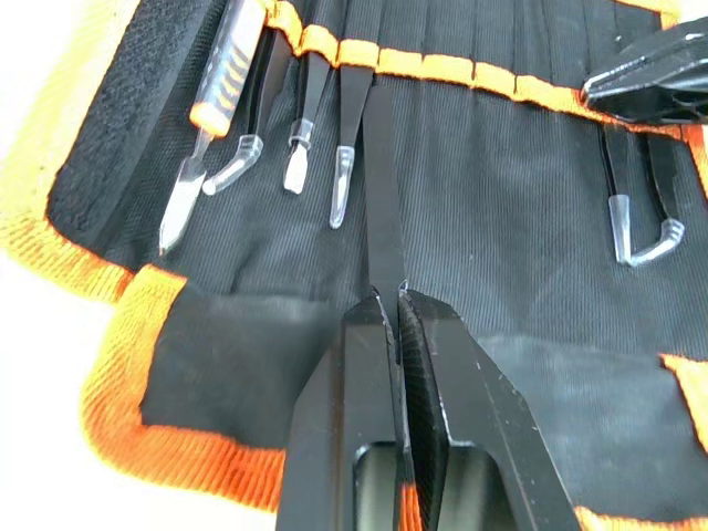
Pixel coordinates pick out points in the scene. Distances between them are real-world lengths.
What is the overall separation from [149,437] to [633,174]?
0.551 feet

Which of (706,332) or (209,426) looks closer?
(209,426)

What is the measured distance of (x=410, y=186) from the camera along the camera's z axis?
0.133 metres

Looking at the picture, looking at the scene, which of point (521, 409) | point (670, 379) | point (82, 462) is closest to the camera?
point (521, 409)

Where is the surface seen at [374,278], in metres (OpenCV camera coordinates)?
(0.005, 0.003, 0.104)

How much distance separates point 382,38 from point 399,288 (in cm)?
9.8

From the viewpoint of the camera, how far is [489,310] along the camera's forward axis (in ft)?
0.405

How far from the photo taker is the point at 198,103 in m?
0.115

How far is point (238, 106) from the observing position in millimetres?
131

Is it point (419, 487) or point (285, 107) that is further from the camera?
point (285, 107)

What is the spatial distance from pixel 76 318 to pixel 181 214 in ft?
0.118

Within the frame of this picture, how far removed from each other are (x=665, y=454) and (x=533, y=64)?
0.439 feet

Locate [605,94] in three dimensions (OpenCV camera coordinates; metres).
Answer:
(0.086, -0.058, 0.147)

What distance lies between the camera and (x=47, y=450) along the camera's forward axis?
95 mm

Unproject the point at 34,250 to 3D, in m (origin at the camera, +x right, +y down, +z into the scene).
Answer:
(-0.079, -0.004, 0.107)

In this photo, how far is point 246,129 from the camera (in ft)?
0.424

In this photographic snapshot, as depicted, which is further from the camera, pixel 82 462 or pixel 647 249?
pixel 647 249

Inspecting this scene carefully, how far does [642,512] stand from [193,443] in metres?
0.113

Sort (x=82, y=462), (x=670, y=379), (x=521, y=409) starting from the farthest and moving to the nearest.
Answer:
(x=670, y=379)
(x=82, y=462)
(x=521, y=409)

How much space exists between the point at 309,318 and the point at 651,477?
0.099 meters

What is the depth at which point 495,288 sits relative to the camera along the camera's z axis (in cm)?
12.6

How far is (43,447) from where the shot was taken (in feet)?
0.313

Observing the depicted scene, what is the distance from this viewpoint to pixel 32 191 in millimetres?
108
